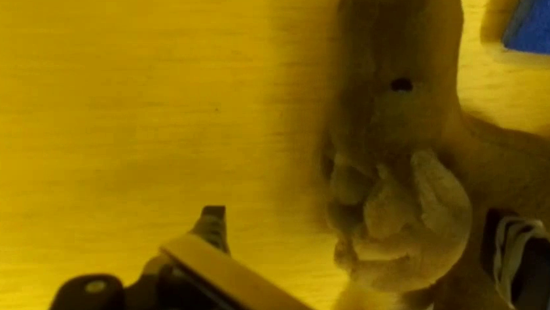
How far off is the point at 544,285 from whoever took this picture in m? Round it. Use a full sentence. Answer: The picture puts the point at 544,285 at a depth of 0.13 metres.
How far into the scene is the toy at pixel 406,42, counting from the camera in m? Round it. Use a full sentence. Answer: Measured from the camera, the toy at pixel 406,42 is 0.14 metres away.
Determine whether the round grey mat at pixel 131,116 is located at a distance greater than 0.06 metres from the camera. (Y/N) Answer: I can't spot any round grey mat.
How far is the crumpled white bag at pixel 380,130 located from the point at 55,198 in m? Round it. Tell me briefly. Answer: I can't see the crumpled white bag here.
